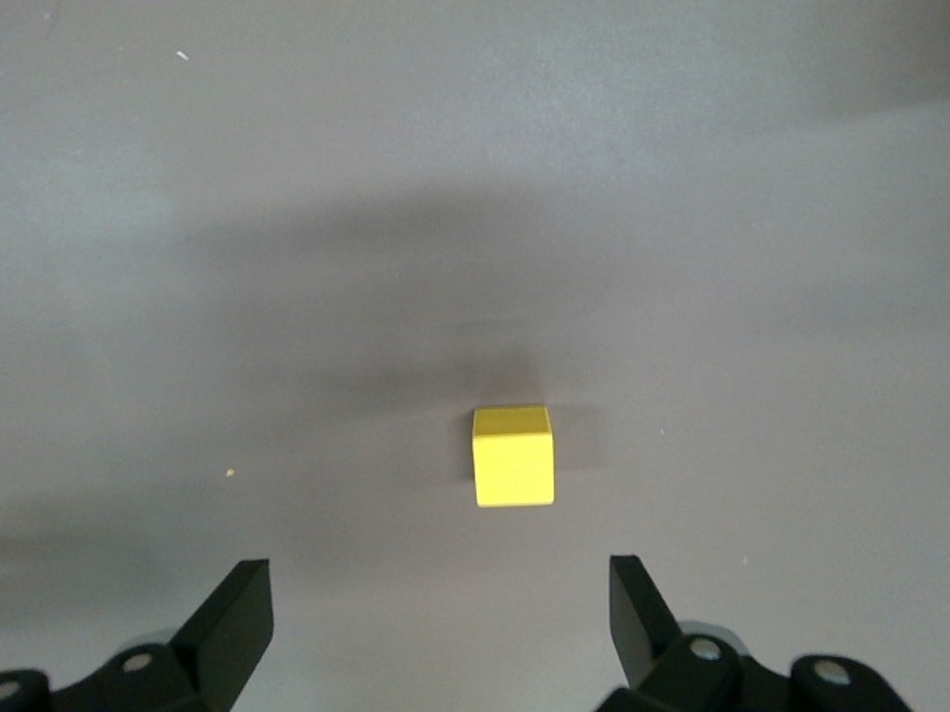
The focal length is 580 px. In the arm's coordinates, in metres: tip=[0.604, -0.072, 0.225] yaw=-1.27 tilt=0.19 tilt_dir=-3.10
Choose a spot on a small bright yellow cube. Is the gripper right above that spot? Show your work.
Small bright yellow cube: pixel (512, 438)
Spot straight below the gripper: (475, 345)
Offset right in the image: about 0.025 m
Offset up in the image: about -0.049 m
Image right, in the arm's axes = (cos(yaw), sin(yaw)) = (cos(-1.27), sin(-1.27)) = (0.296, -0.955)
Image up, in the arm's axes = (-sin(yaw), cos(yaw)) = (0.955, 0.296)
Move = offset right * image right + offset up * image up = 0.025 * (0.296, -0.955) + (-0.049) * (0.955, 0.296) = (-0.039, -0.038) m
New position = tip + move = (0.604, -0.072) + (-0.039, -0.038) = (0.565, -0.110) m
Length of the move = sqrt((-0.039)^2 + (-0.038)^2) = 0.054 m
Lined up (within 0.02 m)? 0.054 >= 0.02, so no
